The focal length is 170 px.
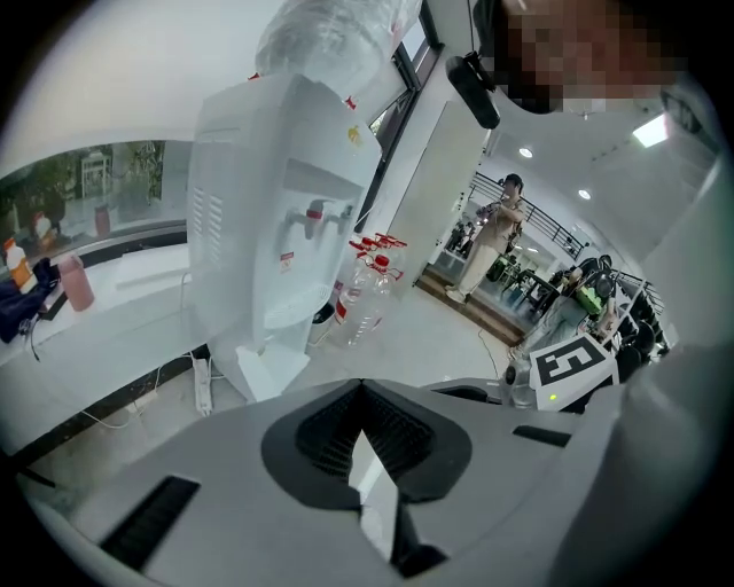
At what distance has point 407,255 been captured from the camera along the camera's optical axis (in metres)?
1.484

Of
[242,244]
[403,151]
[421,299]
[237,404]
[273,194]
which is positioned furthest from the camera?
[421,299]

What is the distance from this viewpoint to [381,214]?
1.469m

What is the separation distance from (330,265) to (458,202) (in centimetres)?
135.0

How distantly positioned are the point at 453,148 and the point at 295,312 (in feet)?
5.368

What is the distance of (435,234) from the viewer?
4.388 feet

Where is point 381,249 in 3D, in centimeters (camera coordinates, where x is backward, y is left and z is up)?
(-105.4, -11.1, 27.5)

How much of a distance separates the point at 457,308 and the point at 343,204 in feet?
6.877

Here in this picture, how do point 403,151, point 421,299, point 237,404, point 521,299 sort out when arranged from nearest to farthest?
point 237,404
point 403,151
point 421,299
point 521,299

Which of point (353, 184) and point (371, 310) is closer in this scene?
point (353, 184)

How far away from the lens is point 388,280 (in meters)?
0.767

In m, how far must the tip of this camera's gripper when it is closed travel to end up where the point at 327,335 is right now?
0.775

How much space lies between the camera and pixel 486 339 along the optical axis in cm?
170.3

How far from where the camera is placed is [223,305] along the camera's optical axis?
29.0cm

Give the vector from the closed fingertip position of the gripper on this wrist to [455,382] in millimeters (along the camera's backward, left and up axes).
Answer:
(-60, -97, -48)

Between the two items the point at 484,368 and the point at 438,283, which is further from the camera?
the point at 438,283

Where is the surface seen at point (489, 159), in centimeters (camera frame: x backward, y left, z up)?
(-439.6, -444.4, 473.1)

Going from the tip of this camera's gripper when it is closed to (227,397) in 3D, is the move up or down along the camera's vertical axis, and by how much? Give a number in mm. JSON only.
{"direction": "down", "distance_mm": 326}

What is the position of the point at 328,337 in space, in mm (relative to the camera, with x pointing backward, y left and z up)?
(-929, 192, -246)

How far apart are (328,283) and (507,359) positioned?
2.107 meters

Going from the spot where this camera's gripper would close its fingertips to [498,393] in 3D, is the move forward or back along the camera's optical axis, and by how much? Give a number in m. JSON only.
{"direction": "forward", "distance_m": 0.022}

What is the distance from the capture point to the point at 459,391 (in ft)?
0.525

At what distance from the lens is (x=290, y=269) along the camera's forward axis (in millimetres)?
337

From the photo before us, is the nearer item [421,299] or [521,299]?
[421,299]

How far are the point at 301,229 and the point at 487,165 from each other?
7.594 meters

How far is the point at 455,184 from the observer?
3.744 feet

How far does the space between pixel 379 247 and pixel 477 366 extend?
126.4cm
